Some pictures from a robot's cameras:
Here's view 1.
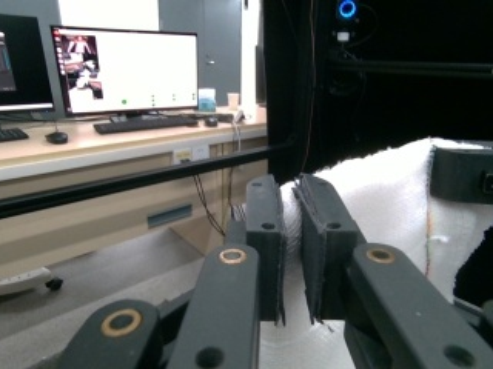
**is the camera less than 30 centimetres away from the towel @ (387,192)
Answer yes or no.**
Yes.

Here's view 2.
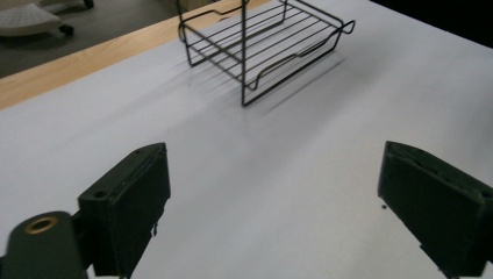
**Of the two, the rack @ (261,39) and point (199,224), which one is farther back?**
The rack @ (261,39) is the more distant one.

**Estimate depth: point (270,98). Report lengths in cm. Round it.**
32 centimetres from the camera.

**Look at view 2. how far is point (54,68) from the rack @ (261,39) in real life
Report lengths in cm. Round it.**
About 31 centimetres, straight-line.

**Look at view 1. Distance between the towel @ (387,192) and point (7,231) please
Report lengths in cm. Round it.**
They're about 129 centimetres apart.

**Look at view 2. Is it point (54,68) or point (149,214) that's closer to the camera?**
That would be point (149,214).

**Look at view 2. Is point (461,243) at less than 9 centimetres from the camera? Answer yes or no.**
Yes.

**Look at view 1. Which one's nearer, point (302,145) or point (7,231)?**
Point (7,231) sits closer.

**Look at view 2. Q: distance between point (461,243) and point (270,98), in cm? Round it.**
It comes to 27 centimetres.

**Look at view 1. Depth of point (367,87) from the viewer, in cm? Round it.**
Estimated at 128 centimetres.

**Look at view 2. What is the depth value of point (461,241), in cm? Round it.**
Somewhere near 6 centimetres.

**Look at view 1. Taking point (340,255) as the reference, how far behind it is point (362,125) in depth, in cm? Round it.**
Around 128 centimetres, I think.

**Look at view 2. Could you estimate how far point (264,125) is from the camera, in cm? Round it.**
The camera is 29 centimetres from point (264,125).

